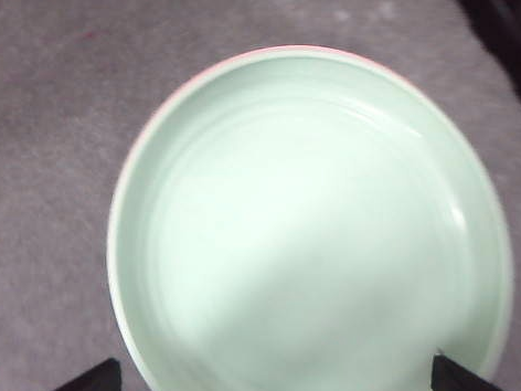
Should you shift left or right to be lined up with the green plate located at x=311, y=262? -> right
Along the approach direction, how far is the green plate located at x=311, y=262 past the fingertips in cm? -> 13.9
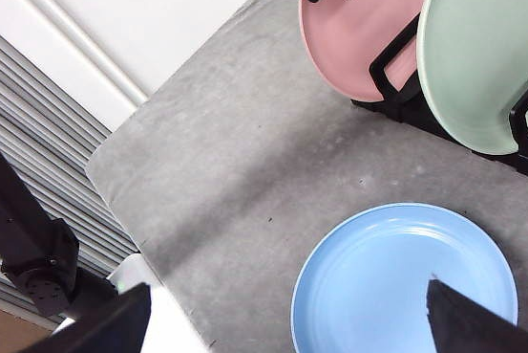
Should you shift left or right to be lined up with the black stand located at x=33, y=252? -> left
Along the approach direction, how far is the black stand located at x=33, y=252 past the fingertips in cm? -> 30.8
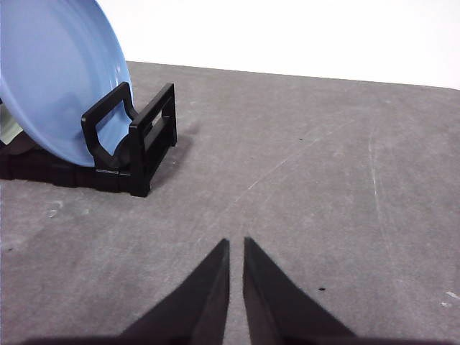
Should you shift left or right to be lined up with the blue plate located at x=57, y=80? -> left
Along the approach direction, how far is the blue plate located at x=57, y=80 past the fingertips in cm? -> 23.2
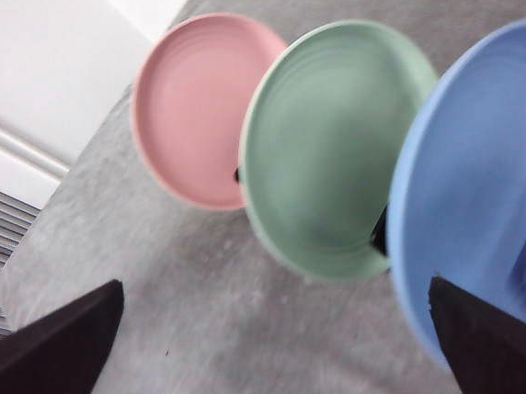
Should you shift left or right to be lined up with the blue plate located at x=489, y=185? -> right
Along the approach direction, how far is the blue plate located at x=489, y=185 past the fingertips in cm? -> 14.0
